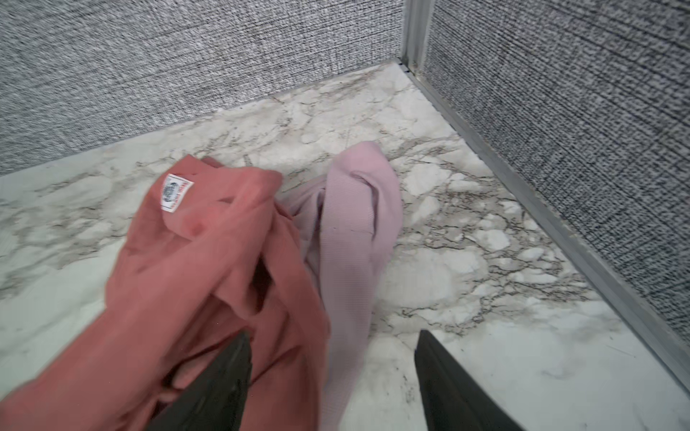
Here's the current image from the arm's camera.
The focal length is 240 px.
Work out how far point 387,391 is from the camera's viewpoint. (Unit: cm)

18.6 centimetres

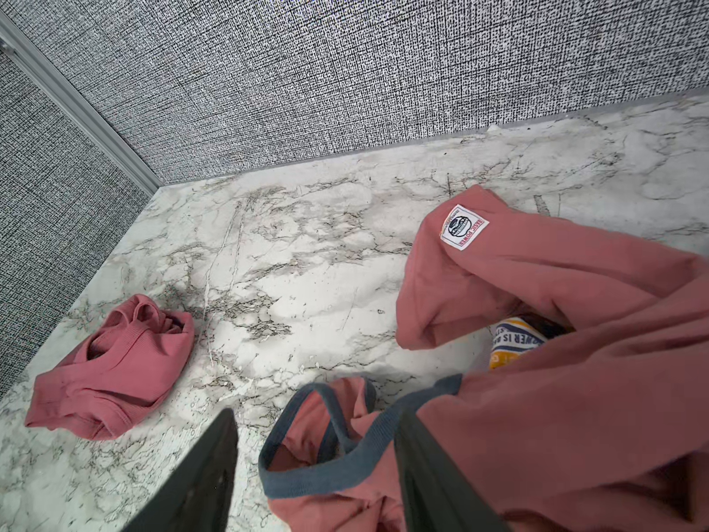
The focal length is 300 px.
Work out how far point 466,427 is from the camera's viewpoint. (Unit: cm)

15.4 centimetres

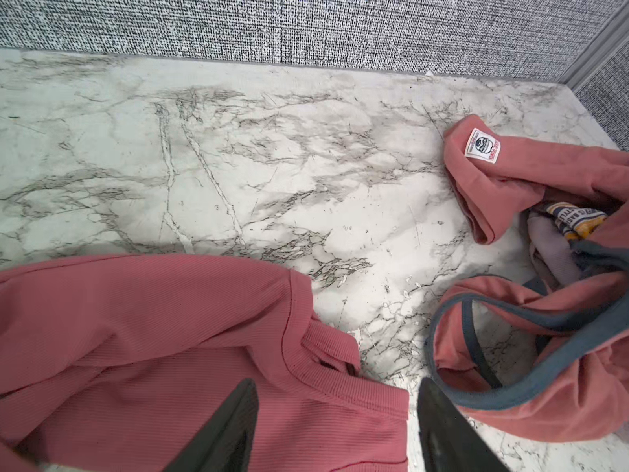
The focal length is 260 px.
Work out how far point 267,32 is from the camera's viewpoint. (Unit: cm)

41.0 centimetres

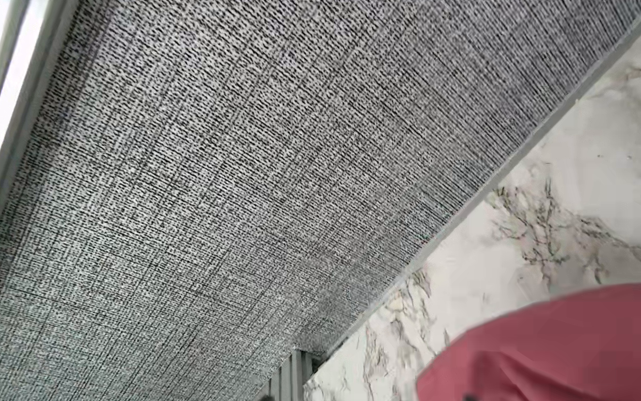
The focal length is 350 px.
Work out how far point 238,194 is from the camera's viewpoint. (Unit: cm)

38.4 centimetres

